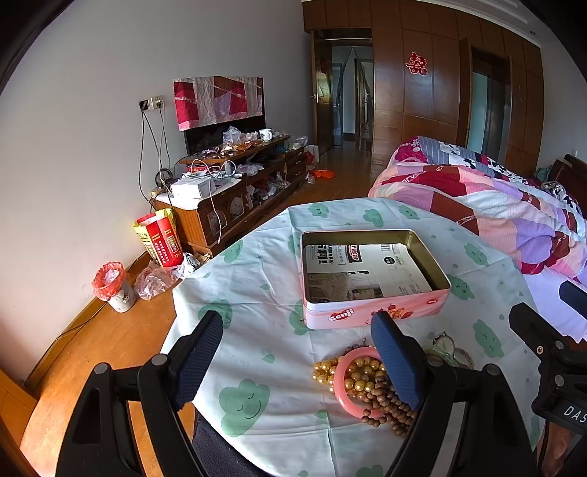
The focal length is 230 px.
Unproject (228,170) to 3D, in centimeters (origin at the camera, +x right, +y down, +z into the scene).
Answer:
(-40.3, -49.4, 124.4)

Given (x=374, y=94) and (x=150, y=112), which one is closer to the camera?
(x=150, y=112)

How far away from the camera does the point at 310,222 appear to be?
44.7cm

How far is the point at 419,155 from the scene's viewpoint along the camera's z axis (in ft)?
3.891

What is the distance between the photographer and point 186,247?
1.338 meters

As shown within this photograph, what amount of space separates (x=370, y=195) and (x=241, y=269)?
2.928ft

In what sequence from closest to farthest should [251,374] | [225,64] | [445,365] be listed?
[445,365], [251,374], [225,64]

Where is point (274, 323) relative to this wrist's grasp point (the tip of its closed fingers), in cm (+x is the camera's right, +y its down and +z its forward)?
(-2.6, 5.2, 13.8)

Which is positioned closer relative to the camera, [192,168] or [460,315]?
[460,315]

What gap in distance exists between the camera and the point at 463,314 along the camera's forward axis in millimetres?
253

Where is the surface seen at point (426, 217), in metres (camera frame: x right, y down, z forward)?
(0.301, -0.082, 0.456)

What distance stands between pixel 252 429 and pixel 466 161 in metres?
1.564

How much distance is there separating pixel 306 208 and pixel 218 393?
40.3cm

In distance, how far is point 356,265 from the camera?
13.86 inches

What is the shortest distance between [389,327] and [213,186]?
46.91 inches

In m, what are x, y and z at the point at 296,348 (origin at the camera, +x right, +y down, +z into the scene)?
(0.001, 0.109, 0.241)

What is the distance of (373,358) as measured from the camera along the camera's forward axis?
212mm

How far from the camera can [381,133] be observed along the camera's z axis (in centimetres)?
264.8

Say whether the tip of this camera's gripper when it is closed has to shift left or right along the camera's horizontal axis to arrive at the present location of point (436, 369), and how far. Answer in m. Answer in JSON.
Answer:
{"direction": "right", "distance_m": 0.051}

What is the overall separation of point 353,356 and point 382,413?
6.8cm

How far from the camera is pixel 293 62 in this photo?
2022mm

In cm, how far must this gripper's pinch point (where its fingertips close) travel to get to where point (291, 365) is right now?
12.4

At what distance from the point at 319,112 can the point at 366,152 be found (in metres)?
1.217

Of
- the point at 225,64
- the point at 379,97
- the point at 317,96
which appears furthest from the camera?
the point at 317,96

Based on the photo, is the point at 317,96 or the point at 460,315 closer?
the point at 460,315

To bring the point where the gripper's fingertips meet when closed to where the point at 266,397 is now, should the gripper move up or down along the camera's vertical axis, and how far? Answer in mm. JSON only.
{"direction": "down", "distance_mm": 106}

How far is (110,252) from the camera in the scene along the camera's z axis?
1.035m
